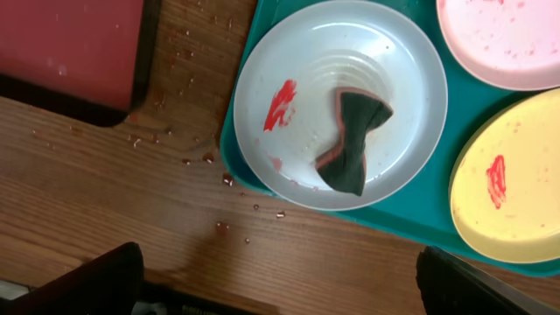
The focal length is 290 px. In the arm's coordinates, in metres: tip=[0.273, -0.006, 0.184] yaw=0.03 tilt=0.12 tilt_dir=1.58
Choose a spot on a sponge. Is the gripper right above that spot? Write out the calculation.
Sponge: at (362, 113)
Going straight down, the gripper lands at: (279, 129)
Gap right in the picture: about 0.069 m
Gap up in the picture: about 0.021 m
Picture right, in the arm's axes = (cos(yaw), sin(yaw)) = (cos(0.03), sin(0.03)) = (1.000, 0.030)
Picture up, in the arm's axes = (-sin(yaw), cos(yaw)) = (-0.030, 1.000)
Move = gap right * picture right + gap up * picture up = 0.069 * (1.000, 0.030) + 0.021 * (-0.030, 1.000) = (0.068, 0.023) m
Target = tip + move = (0.273, -0.006) + (0.068, 0.023) = (0.341, 0.017) m
Length of the move = sqrt(0.068^2 + 0.023^2) = 0.072 m
Lined up (within 0.02 m)? 0.072 >= 0.02, so no
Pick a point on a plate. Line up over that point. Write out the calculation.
Plate: at (346, 43)
Going straight down, the gripper lands at: (279, 129)
Gap right in the picture: about 0.057 m
Gap up in the picture: about 0.077 m
Picture right, in the arm's axes = (cos(yaw), sin(yaw)) = (cos(0.03), sin(0.03)) = (1.000, 0.030)
Picture up, in the arm's axes = (-sin(yaw), cos(yaw)) = (-0.030, 1.000)
Move = gap right * picture right + gap up * picture up = 0.057 * (1.000, 0.030) + 0.077 * (-0.030, 1.000) = (0.055, 0.079) m
Target = tip + move = (0.273, -0.006) + (0.055, 0.079) = (0.328, 0.073) m
Length of the move = sqrt(0.055^2 + 0.079^2) = 0.096 m
Lined up before the move (within 0.02 m)? 0.096 >= 0.02, so no
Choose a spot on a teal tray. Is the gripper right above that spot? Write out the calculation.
Teal tray: at (411, 214)
Going straight down, the gripper lands at: (279, 129)
Gap right in the picture: about 0.143 m
Gap up in the picture: about -0.094 m
Picture right, in the arm's axes = (cos(yaw), sin(yaw)) = (cos(0.03), sin(0.03)) = (1.000, 0.030)
Picture up, in the arm's axes = (-sin(yaw), cos(yaw)) = (-0.030, 1.000)
Move = gap right * picture right + gap up * picture up = 0.143 * (1.000, 0.030) + (-0.094) * (-0.030, 1.000) = (0.146, -0.090) m
Target = tip + move = (0.273, -0.006) + (0.146, -0.090) = (0.419, -0.096) m
Length of the move = sqrt(0.146^2 + (-0.090)^2) = 0.172 m
Lined up (within 0.02 m)? 0.172 >= 0.02, so no
